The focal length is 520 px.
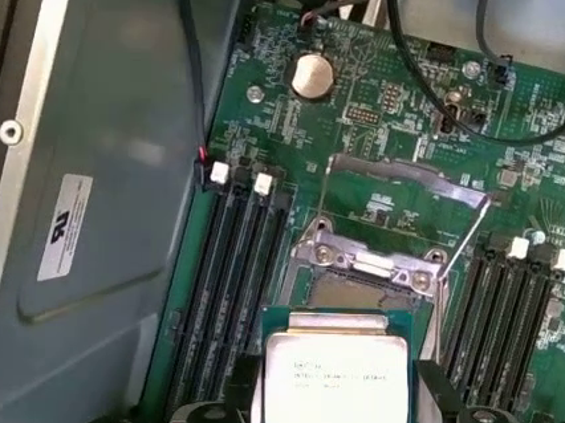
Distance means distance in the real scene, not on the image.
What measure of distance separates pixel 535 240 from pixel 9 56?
0.716ft

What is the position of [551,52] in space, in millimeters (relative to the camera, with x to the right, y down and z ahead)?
(131, -78, 249)

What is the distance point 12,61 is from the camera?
0.335ft

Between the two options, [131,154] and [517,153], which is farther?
[517,153]

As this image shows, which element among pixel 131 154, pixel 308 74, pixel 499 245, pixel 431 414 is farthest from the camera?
pixel 308 74

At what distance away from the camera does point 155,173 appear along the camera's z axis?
0.205 m

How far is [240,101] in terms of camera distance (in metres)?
0.252

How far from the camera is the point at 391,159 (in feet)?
0.800

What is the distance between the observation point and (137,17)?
157mm

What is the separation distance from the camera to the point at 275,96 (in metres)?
0.250

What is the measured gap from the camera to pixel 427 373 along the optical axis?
13.4 centimetres

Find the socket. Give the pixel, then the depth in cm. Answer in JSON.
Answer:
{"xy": [369, 291], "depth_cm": 24.0}

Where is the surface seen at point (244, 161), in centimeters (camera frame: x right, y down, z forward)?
(-1.8, -2.4, 25.2)

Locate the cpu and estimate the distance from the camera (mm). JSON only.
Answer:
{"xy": [336, 395], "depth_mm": 140}

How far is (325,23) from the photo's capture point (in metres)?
0.247

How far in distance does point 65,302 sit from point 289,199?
105 mm

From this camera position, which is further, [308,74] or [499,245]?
[308,74]

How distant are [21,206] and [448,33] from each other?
217 mm

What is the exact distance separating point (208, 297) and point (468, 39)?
179 mm
